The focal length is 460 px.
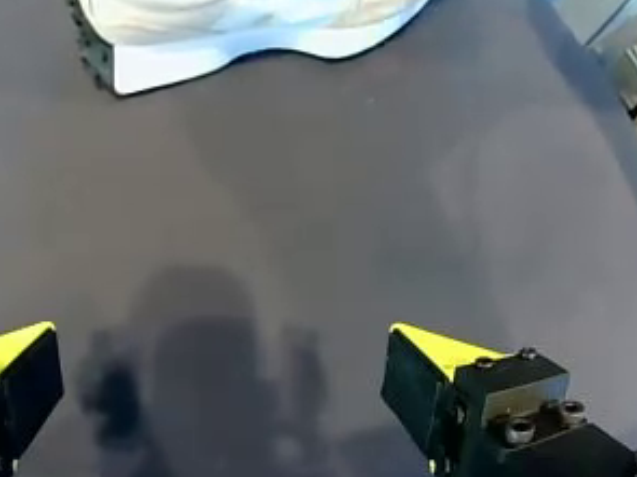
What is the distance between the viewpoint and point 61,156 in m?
0.252

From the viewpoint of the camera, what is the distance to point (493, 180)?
0.320 m

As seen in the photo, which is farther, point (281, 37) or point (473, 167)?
point (473, 167)

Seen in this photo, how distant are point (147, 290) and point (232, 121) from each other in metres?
0.120

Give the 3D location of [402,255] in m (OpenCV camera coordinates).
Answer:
(0.054, 0.012, 0.289)

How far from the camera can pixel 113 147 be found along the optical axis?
262 millimetres

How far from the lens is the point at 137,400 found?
23.1 centimetres

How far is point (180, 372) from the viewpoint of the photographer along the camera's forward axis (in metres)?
0.241

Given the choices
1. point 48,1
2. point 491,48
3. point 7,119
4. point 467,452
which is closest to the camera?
point 467,452

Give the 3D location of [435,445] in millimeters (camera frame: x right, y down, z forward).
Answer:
(27, 46, 93)

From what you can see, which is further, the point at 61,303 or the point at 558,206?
the point at 558,206

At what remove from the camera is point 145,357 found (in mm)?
239

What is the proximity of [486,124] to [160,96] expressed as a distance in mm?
243

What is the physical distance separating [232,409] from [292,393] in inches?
1.38

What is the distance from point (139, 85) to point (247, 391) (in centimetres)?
20.1

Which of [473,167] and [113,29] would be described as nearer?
[113,29]

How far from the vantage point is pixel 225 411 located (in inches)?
9.54

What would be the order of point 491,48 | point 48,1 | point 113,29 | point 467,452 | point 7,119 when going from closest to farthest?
point 467,452, point 113,29, point 7,119, point 48,1, point 491,48

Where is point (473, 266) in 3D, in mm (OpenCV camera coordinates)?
(106, 22, 300)

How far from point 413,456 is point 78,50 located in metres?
0.351

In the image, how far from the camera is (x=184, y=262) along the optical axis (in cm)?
25.7

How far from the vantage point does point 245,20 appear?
9.85 inches

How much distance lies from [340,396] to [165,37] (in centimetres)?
23.6
